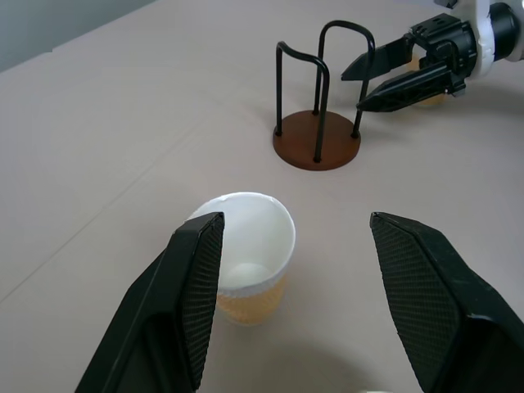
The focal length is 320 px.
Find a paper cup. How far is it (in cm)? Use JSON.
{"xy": [244, 288], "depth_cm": 17.7}
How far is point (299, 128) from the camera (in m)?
0.37
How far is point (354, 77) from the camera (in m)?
0.35
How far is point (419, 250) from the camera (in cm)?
7.1
